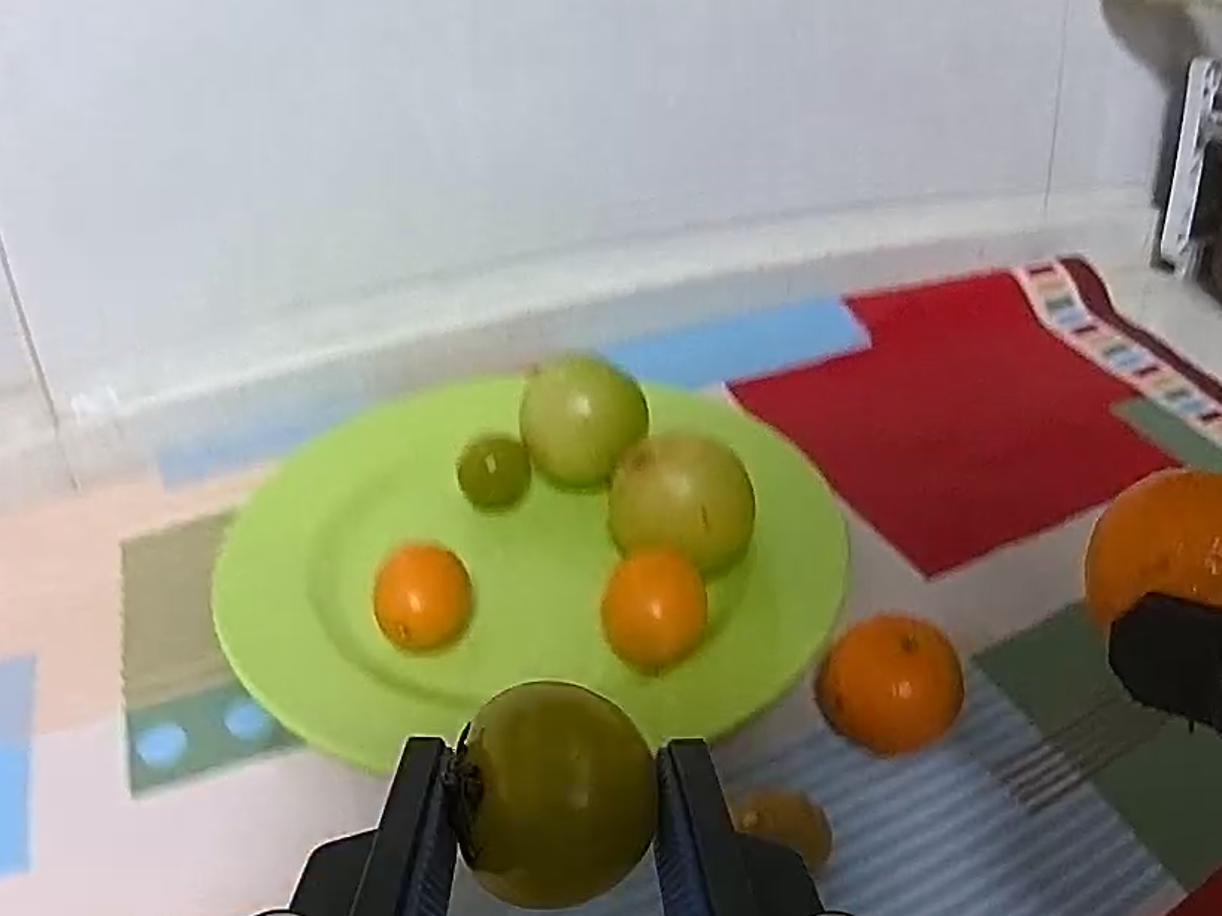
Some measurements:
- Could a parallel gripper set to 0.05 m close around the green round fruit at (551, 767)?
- Yes.
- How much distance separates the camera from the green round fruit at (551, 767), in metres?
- Around 0.104 m.
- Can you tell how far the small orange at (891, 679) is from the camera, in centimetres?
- Around 23.6 cm.
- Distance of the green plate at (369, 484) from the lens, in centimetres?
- Around 35.6 cm.
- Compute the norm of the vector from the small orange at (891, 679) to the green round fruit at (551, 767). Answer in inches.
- Around 6.4 in.
